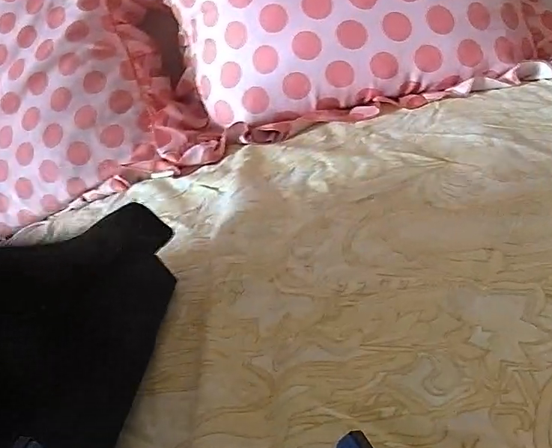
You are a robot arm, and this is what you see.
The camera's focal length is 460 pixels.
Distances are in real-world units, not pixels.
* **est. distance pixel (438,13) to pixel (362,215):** 27 centimetres.
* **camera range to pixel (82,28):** 48 centimetres.
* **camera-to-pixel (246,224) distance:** 29 centimetres.
